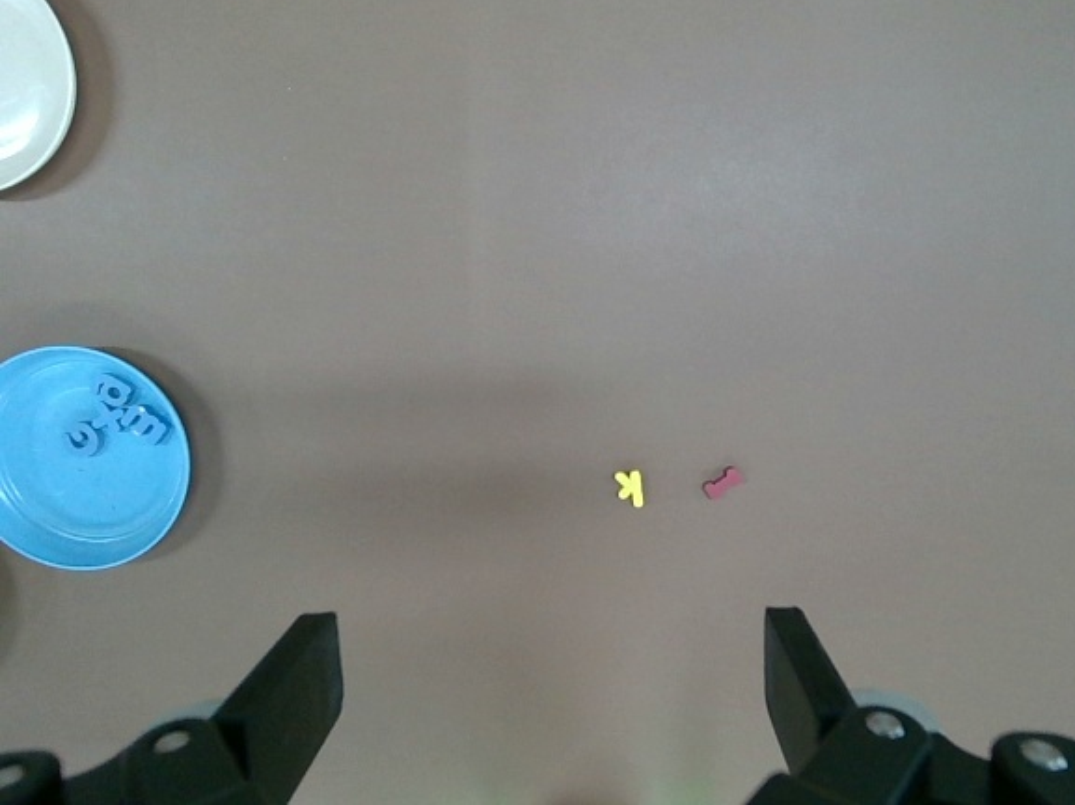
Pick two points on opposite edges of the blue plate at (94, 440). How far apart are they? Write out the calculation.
True span: about 19.5 cm
Edges: (95, 351), (95, 569)
Span in the image = 569 - 351 = 218 px
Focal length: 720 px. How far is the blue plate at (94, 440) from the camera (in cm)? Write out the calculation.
Distance = focal length * true span / span in the image = 720 * 19.5 / 218 = 64.4 cm
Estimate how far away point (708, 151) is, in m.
0.60
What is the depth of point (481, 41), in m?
0.59
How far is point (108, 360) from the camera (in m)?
0.61
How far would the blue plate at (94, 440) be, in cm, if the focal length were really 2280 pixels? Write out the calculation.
Distance = focal length * true span / span in the image = 2280 * 19.5 / 218 = 203.9 cm
